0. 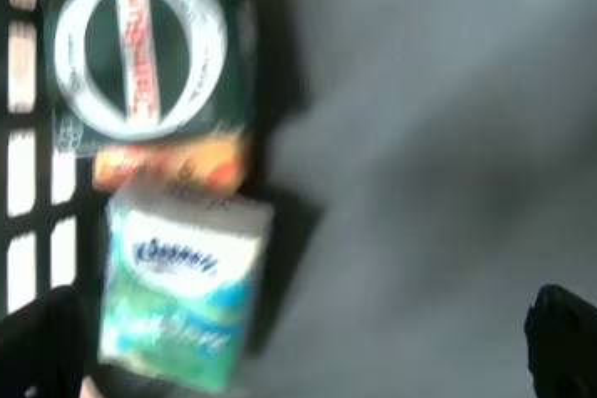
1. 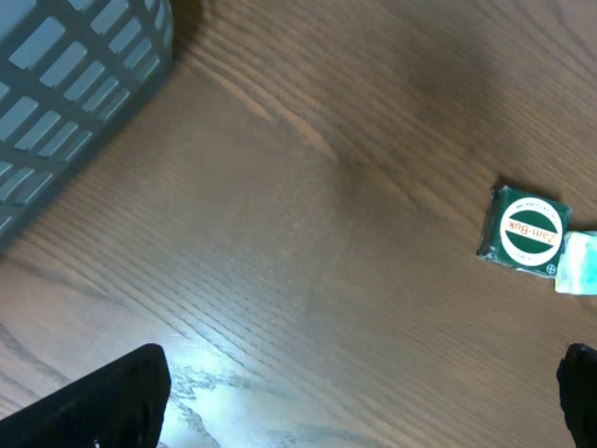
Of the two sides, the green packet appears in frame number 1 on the right.
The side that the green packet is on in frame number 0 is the left.
